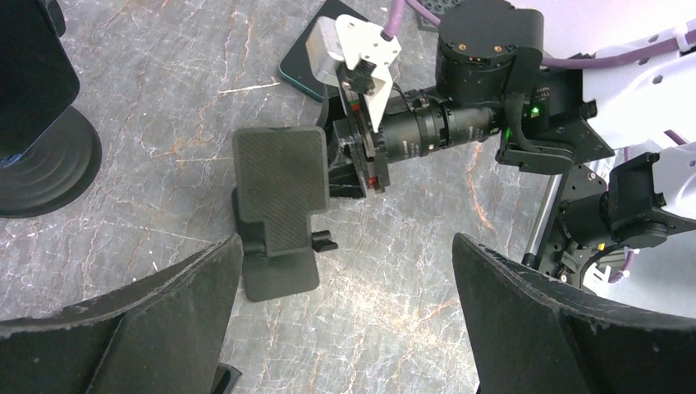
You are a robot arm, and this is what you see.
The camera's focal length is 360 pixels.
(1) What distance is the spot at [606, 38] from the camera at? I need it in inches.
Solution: About 22.1 inches.
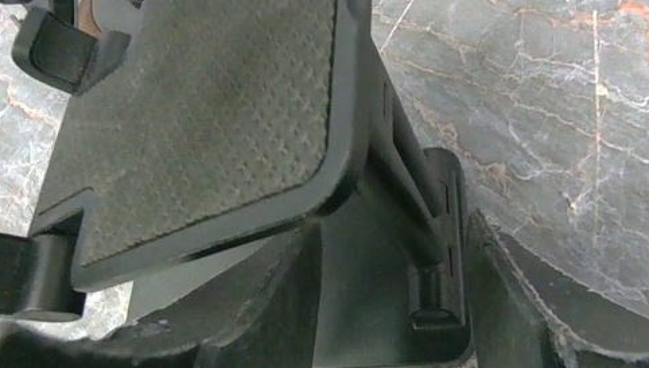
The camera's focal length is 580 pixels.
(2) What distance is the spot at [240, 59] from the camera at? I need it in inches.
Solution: About 3.6 inches.
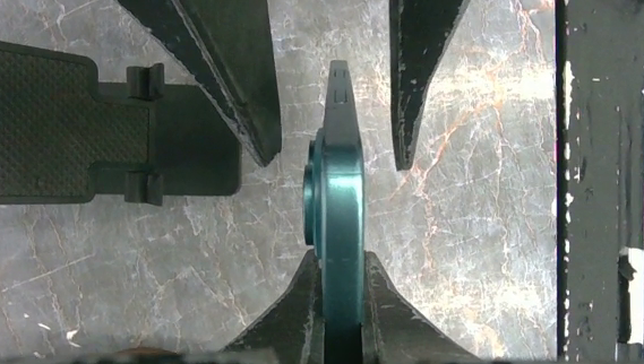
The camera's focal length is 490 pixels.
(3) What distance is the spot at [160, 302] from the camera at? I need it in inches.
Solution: About 12.8 inches.
